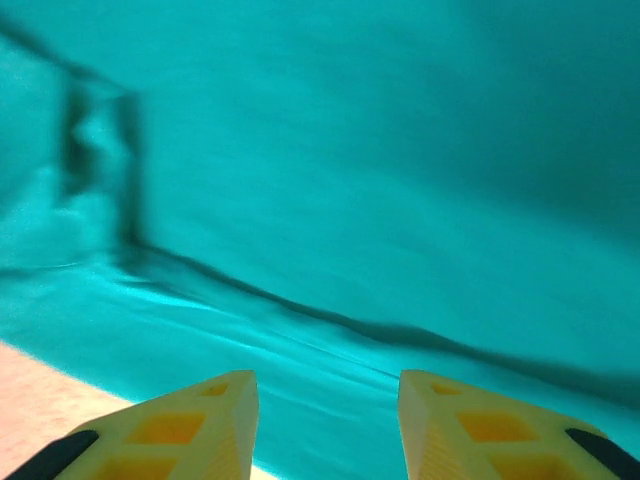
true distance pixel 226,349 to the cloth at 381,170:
0.119 m
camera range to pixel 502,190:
0.160 m
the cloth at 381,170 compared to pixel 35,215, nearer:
The cloth at 381,170
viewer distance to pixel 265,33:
0.188 m
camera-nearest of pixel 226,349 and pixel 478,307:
Pixel 478,307
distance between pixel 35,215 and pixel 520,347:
0.275 m
